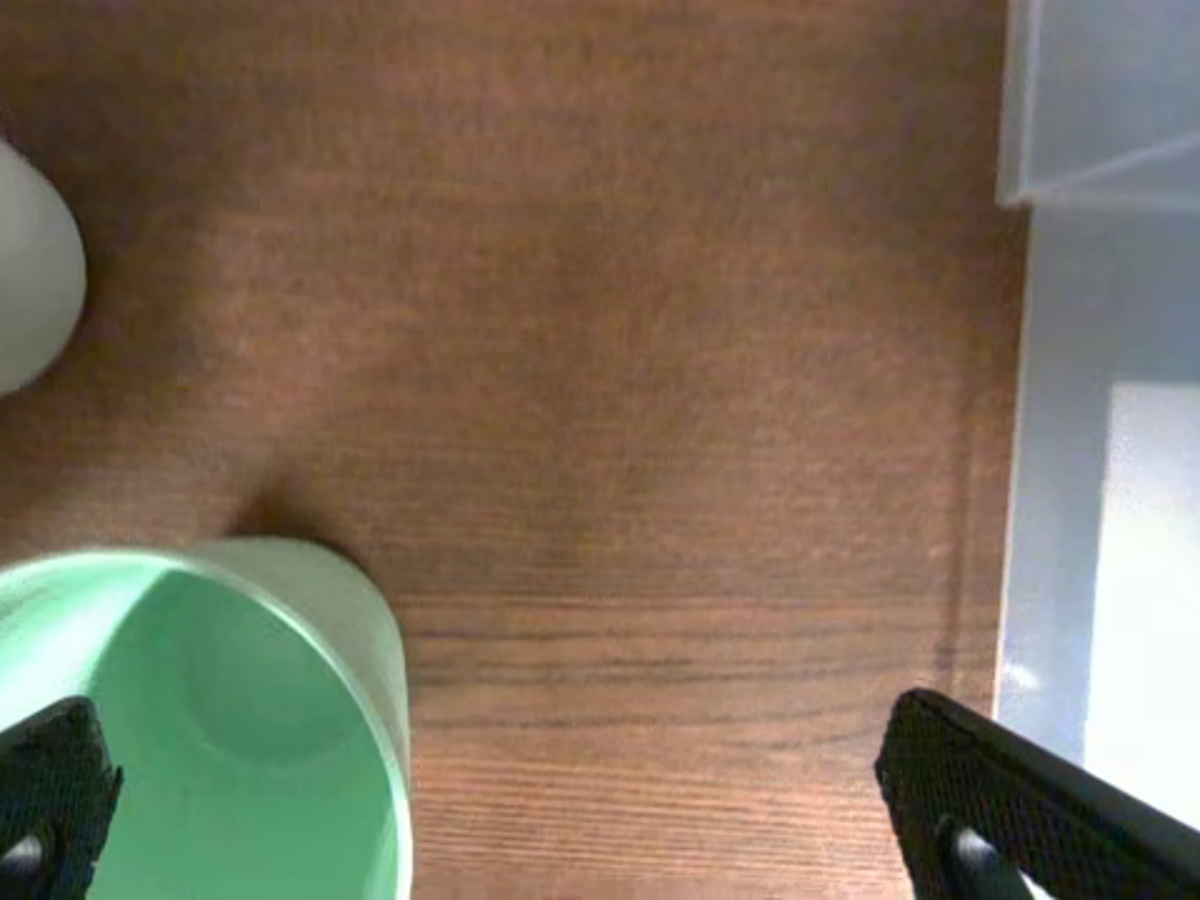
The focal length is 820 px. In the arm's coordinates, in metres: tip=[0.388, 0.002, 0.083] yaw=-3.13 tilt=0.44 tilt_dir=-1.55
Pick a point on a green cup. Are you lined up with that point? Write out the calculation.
Green cup: at (228, 646)
Spot straight below the gripper: (501, 592)
Gap right in the image ≈ -0.062 m
Gap up in the image ≈ -0.013 m
Image right, in the arm's axes = (cos(yaw), sin(yaw)) = (cos(-3.13), sin(-3.13)) = (-1.000, -0.012)
Image up, in the arm's axes = (-sin(yaw), cos(yaw)) = (0.012, -1.000)
Move = gap right · image right + gap up · image up = -0.062 · (-1.000, -0.012) + (-0.013) · (0.012, -1.000) = (0.062, 0.014) m
Target = tip + move = (0.388, 0.002) + (0.062, 0.014) = (0.450, 0.016) m
Length of the move = √(0.062² + 0.014²) = 0.064 m
Lined up (within 0.02 m)? 0.064 ≥ 0.02, so no
